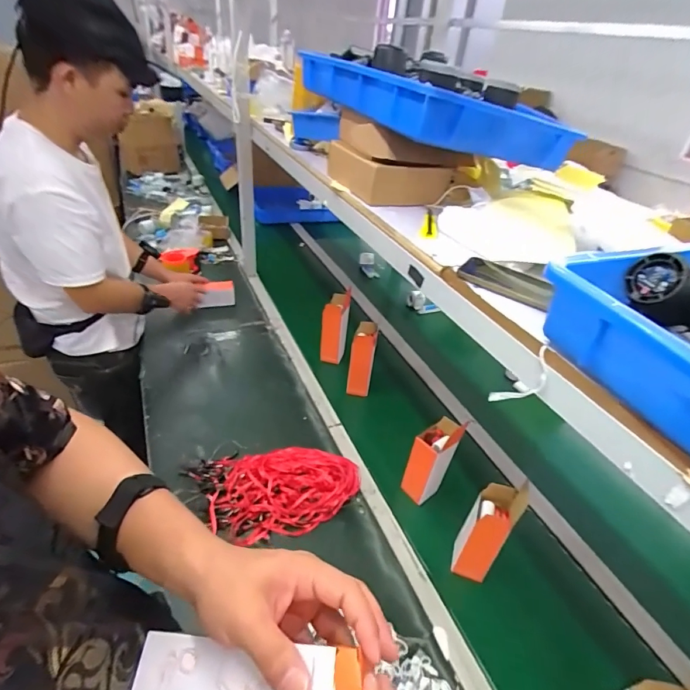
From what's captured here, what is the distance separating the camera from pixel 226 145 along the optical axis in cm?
259.3

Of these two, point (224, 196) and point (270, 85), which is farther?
point (224, 196)

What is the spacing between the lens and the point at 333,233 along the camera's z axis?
6.755 feet

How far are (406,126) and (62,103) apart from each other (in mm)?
701

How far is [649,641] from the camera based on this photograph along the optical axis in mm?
712

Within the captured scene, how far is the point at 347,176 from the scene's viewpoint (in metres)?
0.85

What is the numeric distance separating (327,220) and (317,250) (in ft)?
0.84

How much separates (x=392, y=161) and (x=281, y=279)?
1299mm

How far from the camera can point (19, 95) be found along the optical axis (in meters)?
0.83

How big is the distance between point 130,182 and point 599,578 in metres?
2.58

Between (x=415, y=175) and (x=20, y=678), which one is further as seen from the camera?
(x=415, y=175)

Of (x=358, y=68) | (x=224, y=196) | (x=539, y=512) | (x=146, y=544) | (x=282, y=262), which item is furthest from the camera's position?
(x=224, y=196)

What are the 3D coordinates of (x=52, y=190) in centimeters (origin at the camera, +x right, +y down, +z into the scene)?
(-55.8, -29.5, 78.2)

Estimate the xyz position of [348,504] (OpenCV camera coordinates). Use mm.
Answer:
(8, 337, 862)

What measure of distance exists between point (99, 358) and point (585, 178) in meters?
1.26

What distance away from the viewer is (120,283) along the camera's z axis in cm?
99.5

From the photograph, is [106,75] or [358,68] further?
[106,75]

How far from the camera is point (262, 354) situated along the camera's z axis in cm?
124.6

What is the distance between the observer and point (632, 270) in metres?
0.42

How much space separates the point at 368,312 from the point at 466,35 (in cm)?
98.6

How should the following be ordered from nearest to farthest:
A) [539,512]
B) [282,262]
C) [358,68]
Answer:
[358,68] → [539,512] → [282,262]

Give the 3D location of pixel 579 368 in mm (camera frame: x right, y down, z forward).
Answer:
(231, 23, 402)

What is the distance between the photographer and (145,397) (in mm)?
1036
